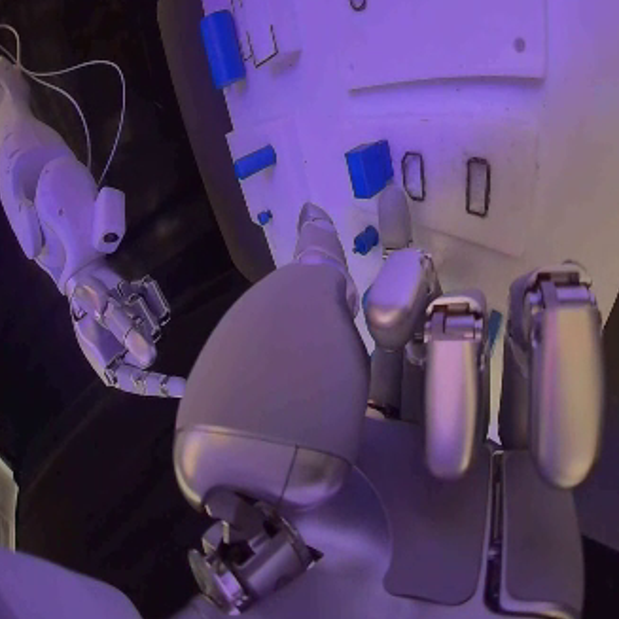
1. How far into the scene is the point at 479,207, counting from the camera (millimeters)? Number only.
106
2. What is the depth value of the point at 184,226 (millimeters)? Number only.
939
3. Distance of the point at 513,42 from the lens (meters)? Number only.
0.055
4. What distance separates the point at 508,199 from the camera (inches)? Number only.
3.6
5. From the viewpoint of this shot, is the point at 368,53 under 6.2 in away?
yes
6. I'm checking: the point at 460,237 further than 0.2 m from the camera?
no
